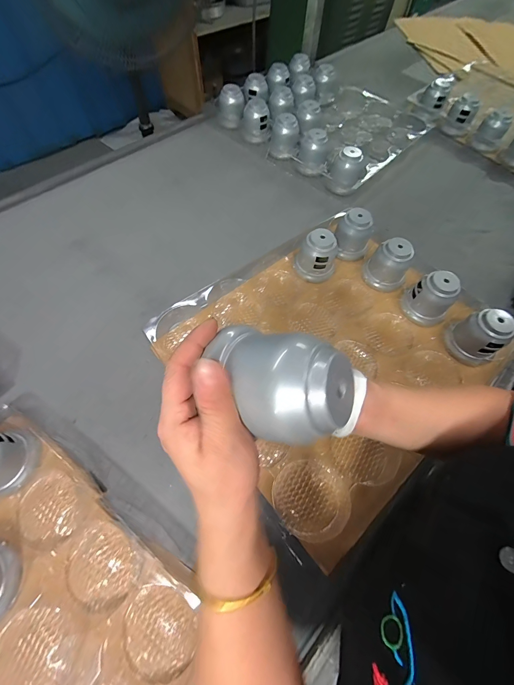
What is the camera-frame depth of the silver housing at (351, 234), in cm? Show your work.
Edges: (361, 208), (344, 260)
Physical size across the view ~ 12.0 cm
Size in pixels = sqrt((361 - 344)**2 + (260 - 208)**2) = 55 px
Focal length ~ 290 px
Distance = focal length * physical size / size in pixels = 290 * 12.0 / 55 = 63.3 cm
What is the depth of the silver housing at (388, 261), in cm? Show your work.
Edges: (400, 237), (378, 290)
Physical size across the view ~ 11.7 cm
Size in pixels = sqrt((400 - 378)**2 + (290 - 237)**2) = 57 px
Distance = focal length * physical size / size in pixels = 290 * 11.7 / 57 = 59.5 cm
